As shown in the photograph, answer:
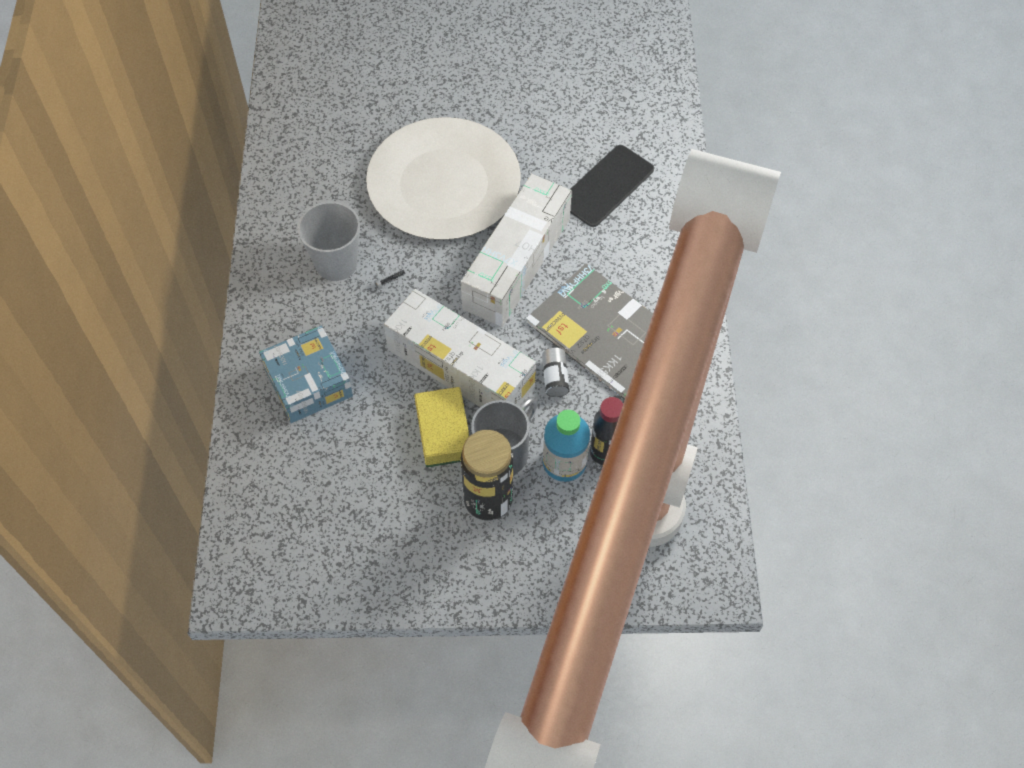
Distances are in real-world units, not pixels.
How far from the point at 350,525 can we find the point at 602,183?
66.3cm

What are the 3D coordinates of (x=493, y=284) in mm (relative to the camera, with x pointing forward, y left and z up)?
(1734, 26, 139)

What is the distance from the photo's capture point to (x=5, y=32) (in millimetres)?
2989

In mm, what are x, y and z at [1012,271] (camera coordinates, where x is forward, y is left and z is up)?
(2661, -1073, 241)

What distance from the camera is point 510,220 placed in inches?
70.39

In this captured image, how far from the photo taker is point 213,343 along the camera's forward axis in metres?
2.20

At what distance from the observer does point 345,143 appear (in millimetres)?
1950

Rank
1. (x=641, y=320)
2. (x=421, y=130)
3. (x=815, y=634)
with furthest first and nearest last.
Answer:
(x=815, y=634), (x=421, y=130), (x=641, y=320)

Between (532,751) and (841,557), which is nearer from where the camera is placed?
(532,751)

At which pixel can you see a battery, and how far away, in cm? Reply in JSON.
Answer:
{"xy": [555, 372], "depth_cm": 171.1}

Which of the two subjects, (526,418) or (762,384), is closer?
(526,418)

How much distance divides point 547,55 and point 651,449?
1155 millimetres

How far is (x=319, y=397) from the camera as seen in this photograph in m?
1.69

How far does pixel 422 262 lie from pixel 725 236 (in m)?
0.81

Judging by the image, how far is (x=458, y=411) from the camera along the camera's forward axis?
5.507 ft

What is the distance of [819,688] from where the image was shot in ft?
7.28

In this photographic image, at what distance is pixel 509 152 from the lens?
1.92m

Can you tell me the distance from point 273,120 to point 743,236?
3.547 ft

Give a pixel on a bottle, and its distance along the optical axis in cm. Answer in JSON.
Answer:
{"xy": [604, 428], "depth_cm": 159.6}
